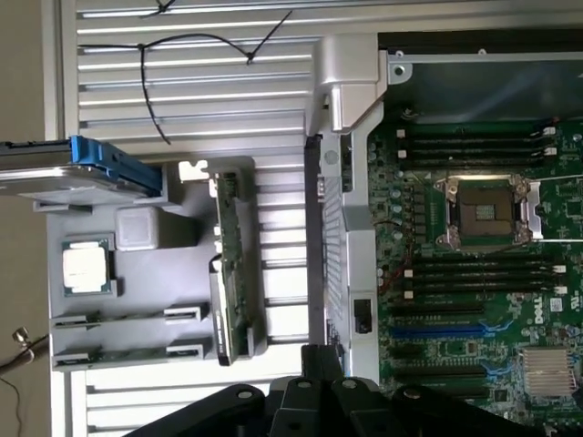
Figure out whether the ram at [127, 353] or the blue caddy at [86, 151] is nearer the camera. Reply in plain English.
The nearer to the camera, of the blue caddy at [86, 151] and the ram at [127, 353], is the blue caddy.
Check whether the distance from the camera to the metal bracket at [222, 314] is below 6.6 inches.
No
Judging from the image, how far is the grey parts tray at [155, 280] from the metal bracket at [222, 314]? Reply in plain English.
As the crow flies, the grey parts tray at [155, 280] to the metal bracket at [222, 314] is 4.5 inches.
